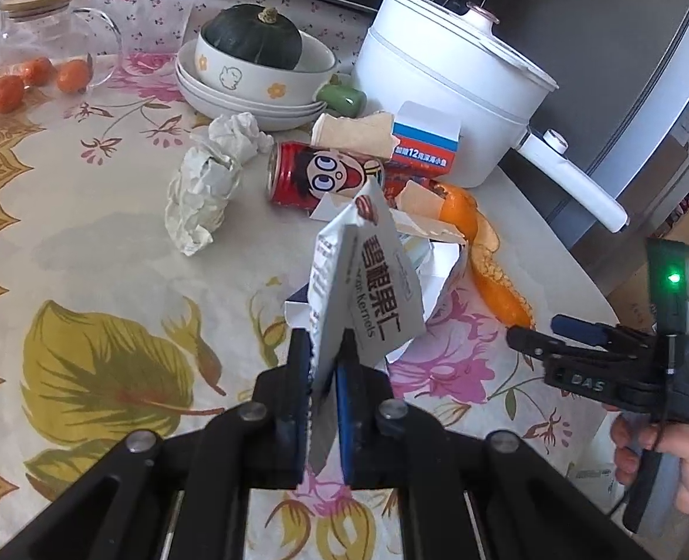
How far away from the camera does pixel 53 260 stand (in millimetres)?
176

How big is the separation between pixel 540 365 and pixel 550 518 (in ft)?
0.909

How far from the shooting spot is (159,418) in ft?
0.523

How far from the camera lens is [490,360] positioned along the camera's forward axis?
0.881 feet

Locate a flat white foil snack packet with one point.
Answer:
(375, 284)

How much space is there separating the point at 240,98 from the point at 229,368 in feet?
0.752

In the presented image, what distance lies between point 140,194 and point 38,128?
15.2 centimetres

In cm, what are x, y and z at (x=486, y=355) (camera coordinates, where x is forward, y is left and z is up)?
(27.1, -11.4, -6.2)

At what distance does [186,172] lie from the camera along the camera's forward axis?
208 millimetres

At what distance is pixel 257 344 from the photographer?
0.209 meters

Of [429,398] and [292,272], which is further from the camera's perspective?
[292,272]

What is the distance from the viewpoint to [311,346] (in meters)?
0.103

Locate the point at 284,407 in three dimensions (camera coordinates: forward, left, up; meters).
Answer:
(0.079, 0.013, -0.029)

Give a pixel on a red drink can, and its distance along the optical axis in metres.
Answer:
[320, 173], 0.254 metres

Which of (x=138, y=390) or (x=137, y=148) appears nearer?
(x=138, y=390)

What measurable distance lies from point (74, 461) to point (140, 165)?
22.8cm

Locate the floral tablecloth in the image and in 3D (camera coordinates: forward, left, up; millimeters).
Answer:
[43, 245], at (178, 199, 19)

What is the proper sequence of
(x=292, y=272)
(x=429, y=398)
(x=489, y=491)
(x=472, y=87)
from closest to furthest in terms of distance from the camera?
(x=489, y=491), (x=429, y=398), (x=292, y=272), (x=472, y=87)

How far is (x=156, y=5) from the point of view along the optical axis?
0.309 meters

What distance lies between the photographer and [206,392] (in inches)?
7.05
